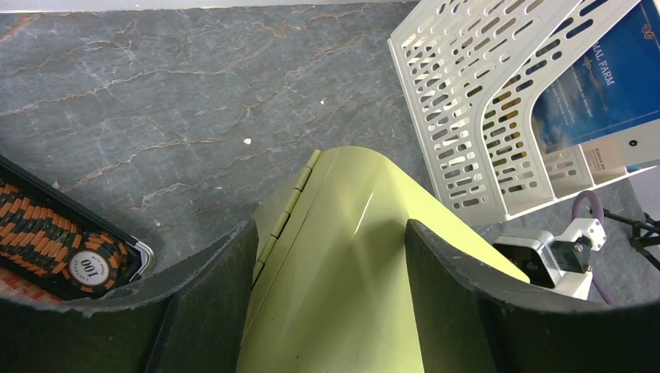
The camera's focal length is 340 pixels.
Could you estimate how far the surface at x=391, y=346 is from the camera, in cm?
Its depth is about 13.9 cm.
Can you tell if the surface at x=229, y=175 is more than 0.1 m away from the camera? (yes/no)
yes
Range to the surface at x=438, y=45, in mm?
The camera is 369 mm from the surface at x=438, y=45.
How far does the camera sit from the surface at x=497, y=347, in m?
The surface at x=497, y=347 sits about 0.065 m away.
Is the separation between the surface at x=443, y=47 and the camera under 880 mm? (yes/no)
yes
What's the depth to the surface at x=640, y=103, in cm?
Depth: 30.4 cm.
